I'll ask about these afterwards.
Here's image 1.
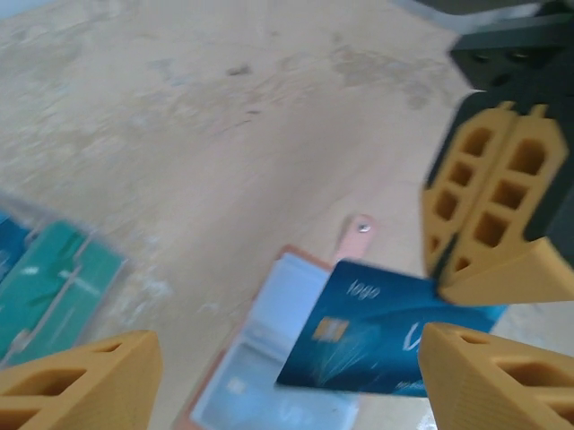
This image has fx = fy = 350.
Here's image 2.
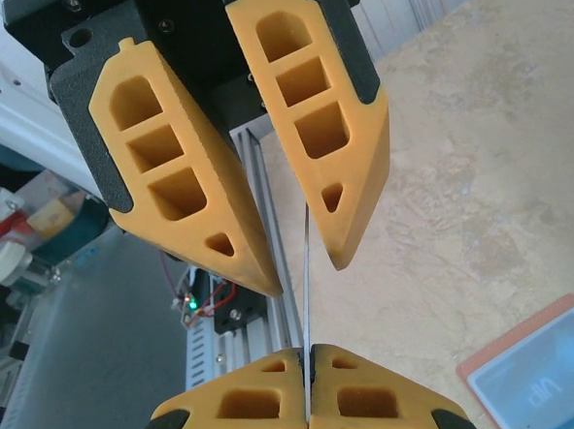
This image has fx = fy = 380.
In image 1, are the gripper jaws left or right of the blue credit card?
Left.
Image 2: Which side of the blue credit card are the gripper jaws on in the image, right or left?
Left.
